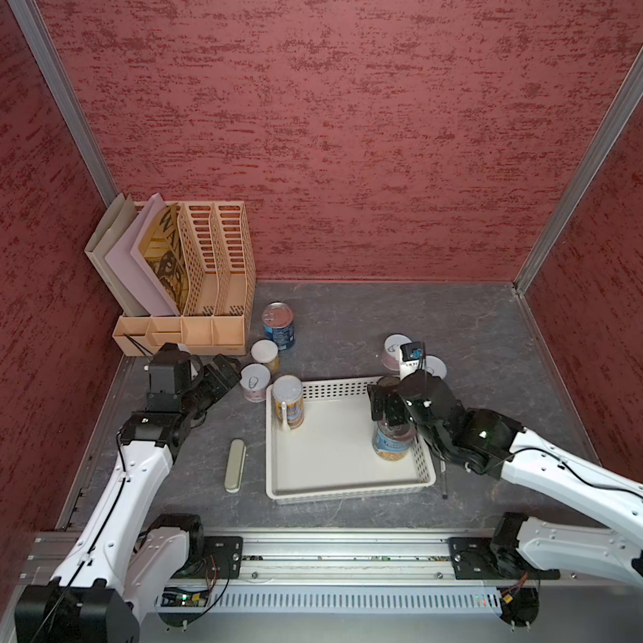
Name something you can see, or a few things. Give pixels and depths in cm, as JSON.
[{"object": "tall yellow can white lid", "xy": [287, 388], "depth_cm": 83.4}, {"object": "beige folder", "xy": [123, 209], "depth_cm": 96.6}, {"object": "aluminium front rail", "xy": [298, 558], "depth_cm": 76.6}, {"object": "pink folder", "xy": [128, 259], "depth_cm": 88.1}, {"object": "yellow black patterned magazine", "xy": [165, 251], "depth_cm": 101.4}, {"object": "beige oblong case", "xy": [238, 449], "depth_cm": 85.7}]
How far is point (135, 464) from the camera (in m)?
0.51
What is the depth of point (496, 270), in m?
1.23
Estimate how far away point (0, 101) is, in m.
0.68
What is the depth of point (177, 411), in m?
0.61
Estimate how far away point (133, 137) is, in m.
0.91
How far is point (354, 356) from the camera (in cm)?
106.2
